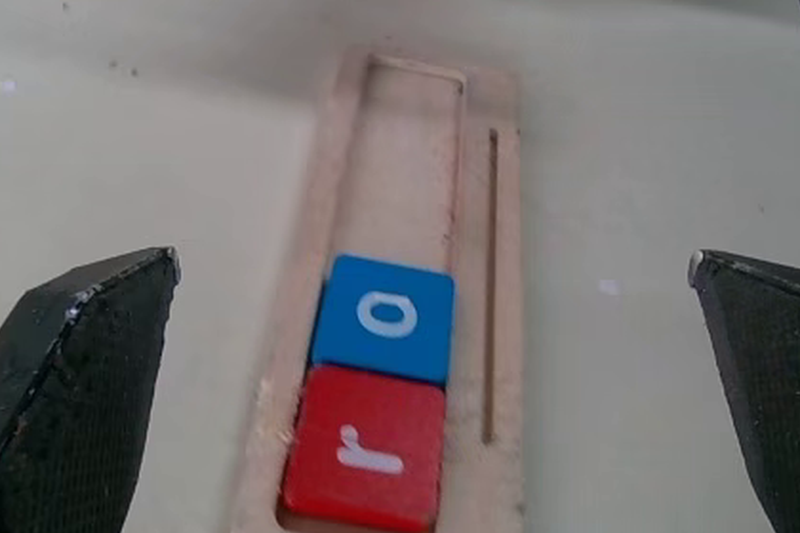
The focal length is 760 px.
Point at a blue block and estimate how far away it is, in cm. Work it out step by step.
Location: (387, 313)
Opposite edges: (320, 307), (450, 329)
Apparent span = √((450 - 320)² + (329 - 307)²) = 132 px
Real span ≈ 3.1 cm
Depth = focal length · real span / apparent span = 760 · 3.1 / 132 = 17.8 cm
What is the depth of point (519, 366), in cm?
18.0
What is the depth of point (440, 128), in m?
0.230
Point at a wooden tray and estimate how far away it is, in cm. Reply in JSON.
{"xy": [416, 143], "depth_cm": 22.4}
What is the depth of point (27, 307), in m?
0.073
